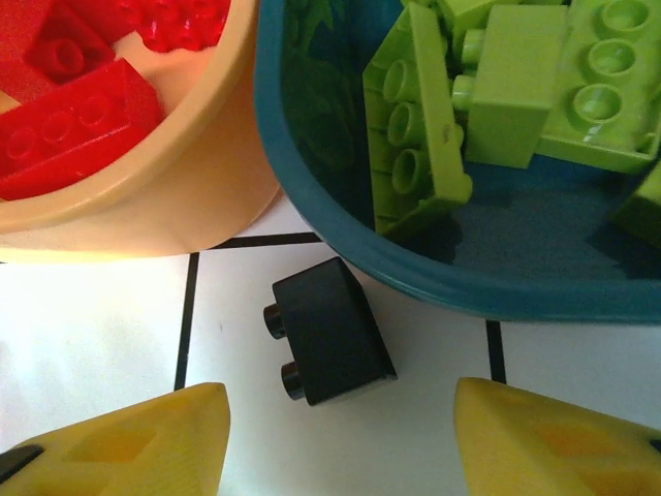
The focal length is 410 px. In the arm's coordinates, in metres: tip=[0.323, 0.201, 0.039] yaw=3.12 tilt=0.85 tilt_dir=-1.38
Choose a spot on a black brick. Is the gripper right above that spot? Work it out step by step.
Black brick: pixel (328, 331)
Going straight down, the gripper lands at: (362, 403)
Offset right in the image ~ -0.004 m
Offset up in the image ~ 0.018 m
Image right, in the arm's axes = (cos(yaw), sin(yaw)) = (cos(3.12), sin(3.12)) = (-1.000, 0.022)
Image up, in the arm's axes = (-sin(yaw), cos(yaw)) = (-0.022, -1.000)
Move = offset right * image right + offset up * image up = -0.004 * (-1.000, 0.022) + 0.018 * (-0.022, -1.000) = (0.004, -0.018) m
Goal = tip + move = (0.323, 0.201) + (0.004, -0.018) = (0.327, 0.183) m
Length of the move = sqrt(0.004**2 + (-0.018)**2) = 0.018 m
Lined up (within 0.02 m)? 0.018 < 0.02, so yes
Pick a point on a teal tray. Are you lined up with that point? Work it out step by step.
Teal tray: pixel (310, 134)
Going straight down, the gripper lands at: (362, 403)
Offset right in the image ~ 0.000 m
Offset up in the image ~ 0.057 m
Image right, in the arm's axes = (cos(yaw), sin(yaw)) = (cos(3.12), sin(3.12)) = (-1.000, 0.022)
Image up, in the arm's axes = (-sin(yaw), cos(yaw)) = (-0.022, -1.000)
Move = offset right * image right + offset up * image up = 0.000 * (-1.000, 0.022) + 0.057 * (-0.022, -1.000) = (-0.001, -0.057) m
Goal = tip + move = (0.323, 0.201) + (-0.001, -0.057) = (0.322, 0.144) m
Length of the move = sqrt((-0.001)**2 + (-0.057)**2) = 0.057 m
Lined up (within 0.02 m)? 0.057 >= 0.02, so no
